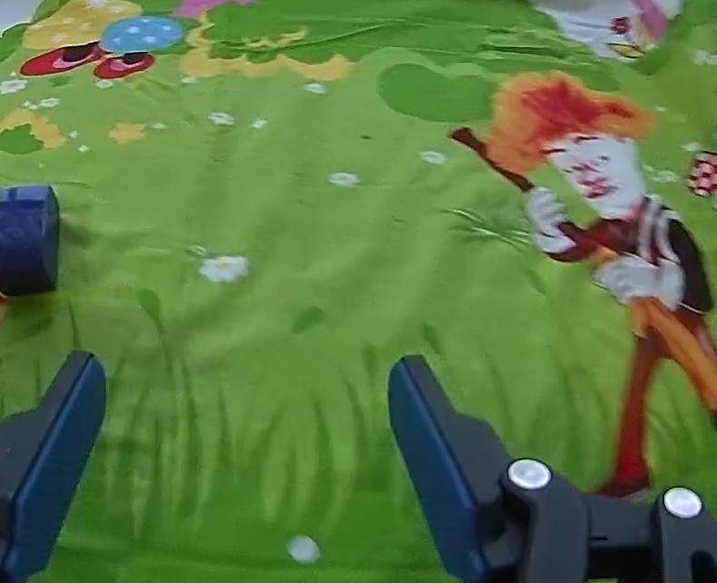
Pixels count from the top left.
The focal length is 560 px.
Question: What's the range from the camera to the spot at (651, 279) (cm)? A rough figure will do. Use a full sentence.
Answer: Along the camera's viewing axis, the spot at (651, 279) is 26 centimetres out.

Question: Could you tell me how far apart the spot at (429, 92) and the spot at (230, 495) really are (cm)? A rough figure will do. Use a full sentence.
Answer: Measured point to point, the spot at (429, 92) and the spot at (230, 495) are 24 centimetres apart.

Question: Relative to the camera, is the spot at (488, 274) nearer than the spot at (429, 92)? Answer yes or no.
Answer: yes

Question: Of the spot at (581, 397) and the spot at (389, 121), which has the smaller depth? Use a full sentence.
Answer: Comparing the spot at (581, 397) and the spot at (389, 121), the smaller distance from the camera belongs to the spot at (581, 397).

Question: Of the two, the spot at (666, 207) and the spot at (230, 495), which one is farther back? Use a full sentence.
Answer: Of the spot at (666, 207) and the spot at (230, 495), the more remote from the camera is the spot at (666, 207).

